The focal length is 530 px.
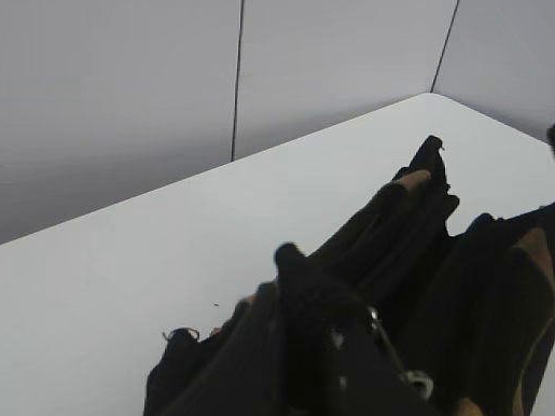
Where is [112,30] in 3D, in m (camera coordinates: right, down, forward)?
(-0.149, -0.161, 0.478)

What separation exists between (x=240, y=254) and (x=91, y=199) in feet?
0.63

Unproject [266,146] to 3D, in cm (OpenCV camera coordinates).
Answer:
(-1.4, -8.0, 68.2)

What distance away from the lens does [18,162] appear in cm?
49.7

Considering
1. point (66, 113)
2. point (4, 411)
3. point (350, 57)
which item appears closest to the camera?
point (4, 411)

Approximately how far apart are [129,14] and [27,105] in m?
0.12

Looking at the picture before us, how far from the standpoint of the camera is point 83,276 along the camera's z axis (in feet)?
1.49

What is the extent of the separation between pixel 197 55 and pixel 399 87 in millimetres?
355

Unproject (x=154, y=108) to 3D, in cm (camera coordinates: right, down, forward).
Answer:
(-12.7, -10.4, 54.9)

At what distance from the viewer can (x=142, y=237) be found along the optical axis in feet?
1.62

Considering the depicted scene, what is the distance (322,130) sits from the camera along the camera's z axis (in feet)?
2.25

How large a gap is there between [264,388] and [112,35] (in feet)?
1.52

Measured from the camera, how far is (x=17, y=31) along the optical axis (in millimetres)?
432

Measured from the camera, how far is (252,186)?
0.57 m

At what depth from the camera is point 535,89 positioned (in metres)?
0.72

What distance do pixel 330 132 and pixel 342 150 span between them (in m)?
0.05

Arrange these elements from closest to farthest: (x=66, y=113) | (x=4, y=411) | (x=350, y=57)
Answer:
(x=4, y=411), (x=66, y=113), (x=350, y=57)

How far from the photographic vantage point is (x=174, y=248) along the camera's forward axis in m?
0.48

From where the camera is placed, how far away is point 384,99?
77.5cm

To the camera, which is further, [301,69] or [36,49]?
[301,69]

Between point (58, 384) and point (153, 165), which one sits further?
point (153, 165)

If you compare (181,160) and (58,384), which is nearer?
(58,384)

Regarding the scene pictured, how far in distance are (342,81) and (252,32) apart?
17.3cm
